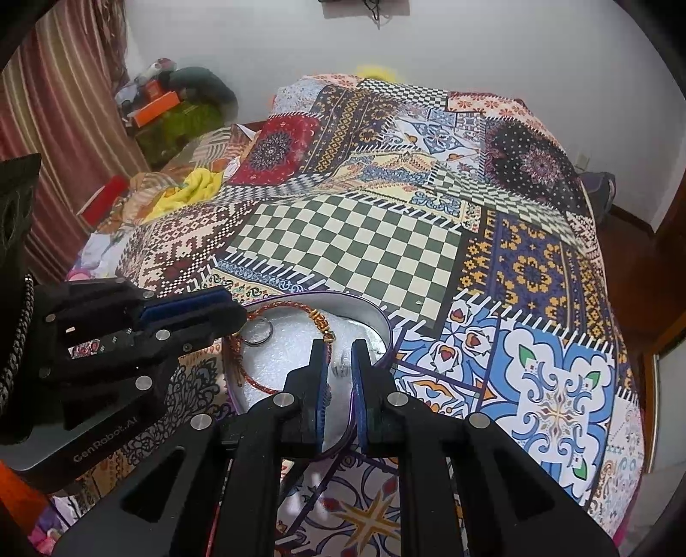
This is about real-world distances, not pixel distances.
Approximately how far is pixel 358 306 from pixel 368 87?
2.224 feet

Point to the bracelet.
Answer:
(279,310)

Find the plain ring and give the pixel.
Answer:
(257,334)

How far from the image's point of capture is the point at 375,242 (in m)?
0.222

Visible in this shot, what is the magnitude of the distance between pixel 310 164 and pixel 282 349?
16.90 inches

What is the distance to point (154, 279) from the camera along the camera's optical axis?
0.742ft

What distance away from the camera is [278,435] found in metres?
0.066

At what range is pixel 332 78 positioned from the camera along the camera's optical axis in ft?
1.869

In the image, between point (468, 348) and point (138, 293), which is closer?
point (138, 293)

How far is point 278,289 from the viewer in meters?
0.201

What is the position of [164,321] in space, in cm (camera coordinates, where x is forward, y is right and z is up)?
(10.5, -7.9, -1.8)

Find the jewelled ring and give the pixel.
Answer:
[340,364]

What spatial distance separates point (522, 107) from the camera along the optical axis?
435 millimetres

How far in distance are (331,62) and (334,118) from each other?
0.941 m

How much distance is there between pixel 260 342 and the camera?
0.507 ft

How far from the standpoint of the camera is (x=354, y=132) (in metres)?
0.474

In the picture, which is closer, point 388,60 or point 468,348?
point 468,348

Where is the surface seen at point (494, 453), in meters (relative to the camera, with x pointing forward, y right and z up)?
(0.052, 0.044, -0.047)

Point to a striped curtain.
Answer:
(56,128)

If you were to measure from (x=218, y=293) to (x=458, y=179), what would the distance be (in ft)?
1.264

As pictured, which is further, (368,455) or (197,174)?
(197,174)
